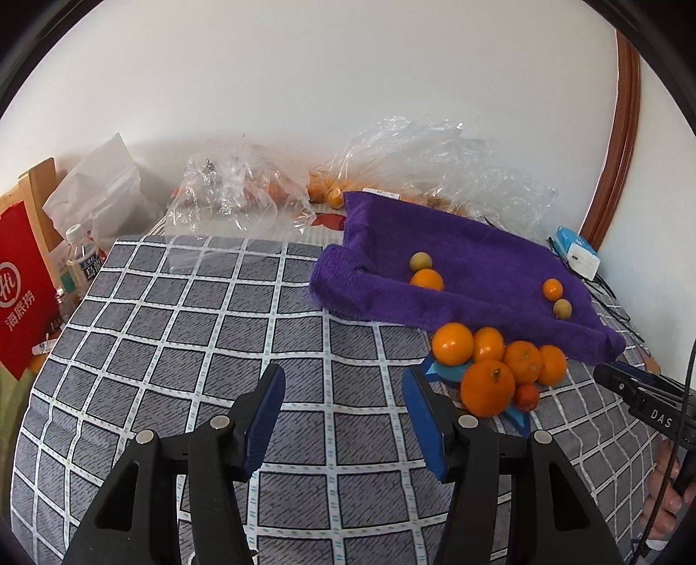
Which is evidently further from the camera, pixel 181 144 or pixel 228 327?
pixel 181 144

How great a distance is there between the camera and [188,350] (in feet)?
0.549

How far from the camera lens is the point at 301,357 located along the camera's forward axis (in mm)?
179

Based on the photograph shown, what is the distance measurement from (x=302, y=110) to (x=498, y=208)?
0.390 metres

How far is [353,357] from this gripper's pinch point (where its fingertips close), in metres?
0.062

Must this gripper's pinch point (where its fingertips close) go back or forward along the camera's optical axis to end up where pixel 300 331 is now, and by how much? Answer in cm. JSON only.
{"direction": "forward", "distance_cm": 6.6}

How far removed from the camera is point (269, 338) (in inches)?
7.52

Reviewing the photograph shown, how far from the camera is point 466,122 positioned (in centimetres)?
37.9

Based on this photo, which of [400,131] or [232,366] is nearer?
[232,366]

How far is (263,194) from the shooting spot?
11.61 inches

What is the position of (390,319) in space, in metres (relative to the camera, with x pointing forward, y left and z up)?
(0.218, -0.039, -0.015)

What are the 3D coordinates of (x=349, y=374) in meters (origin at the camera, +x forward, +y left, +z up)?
(0.179, -0.004, -0.050)

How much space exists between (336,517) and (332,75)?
543mm

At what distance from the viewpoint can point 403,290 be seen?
0.204m

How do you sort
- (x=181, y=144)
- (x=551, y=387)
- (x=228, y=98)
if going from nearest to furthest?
(x=551, y=387), (x=228, y=98), (x=181, y=144)

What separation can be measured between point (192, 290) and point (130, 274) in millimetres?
83

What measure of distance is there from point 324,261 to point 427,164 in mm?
321

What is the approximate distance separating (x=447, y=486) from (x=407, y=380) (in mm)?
84

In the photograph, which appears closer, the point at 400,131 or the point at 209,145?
the point at 400,131

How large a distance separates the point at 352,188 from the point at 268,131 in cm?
19.5

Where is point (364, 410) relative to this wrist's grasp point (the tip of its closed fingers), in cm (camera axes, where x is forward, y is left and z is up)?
(2.9, -1.3, -3.4)

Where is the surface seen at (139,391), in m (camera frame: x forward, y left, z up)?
(0.132, 0.136, -0.060)

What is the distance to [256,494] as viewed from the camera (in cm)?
10.8

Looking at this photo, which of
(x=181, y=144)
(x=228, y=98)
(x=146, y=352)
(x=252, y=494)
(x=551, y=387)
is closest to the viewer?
(x=252, y=494)

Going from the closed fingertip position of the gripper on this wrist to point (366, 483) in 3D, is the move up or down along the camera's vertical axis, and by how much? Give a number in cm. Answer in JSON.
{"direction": "down", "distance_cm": 6.5}

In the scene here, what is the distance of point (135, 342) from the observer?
160mm

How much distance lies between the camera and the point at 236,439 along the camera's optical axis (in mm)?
67
